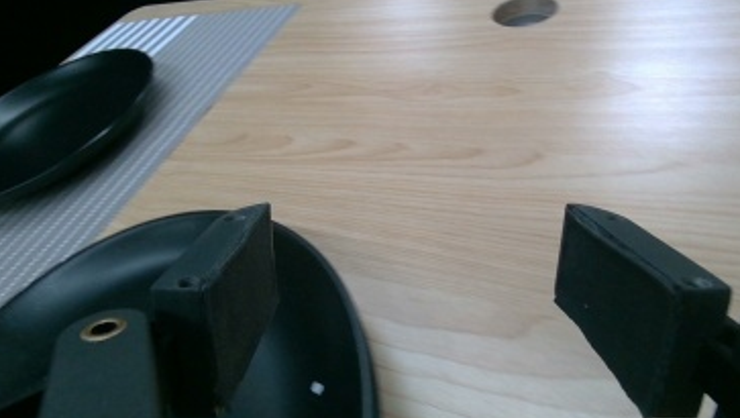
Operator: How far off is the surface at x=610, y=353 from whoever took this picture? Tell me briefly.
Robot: 0.081 m or so.
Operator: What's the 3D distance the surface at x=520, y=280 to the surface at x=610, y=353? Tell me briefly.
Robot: Roughly 0.117 m in a straight line.
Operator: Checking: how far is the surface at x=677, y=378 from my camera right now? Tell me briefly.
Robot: Somewhere near 0.068 m.
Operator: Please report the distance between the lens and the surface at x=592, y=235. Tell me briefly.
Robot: Estimated at 0.084 m.
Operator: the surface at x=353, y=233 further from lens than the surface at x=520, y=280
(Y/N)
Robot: Y
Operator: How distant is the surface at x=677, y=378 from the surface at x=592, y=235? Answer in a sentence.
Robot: It's about 0.027 m.
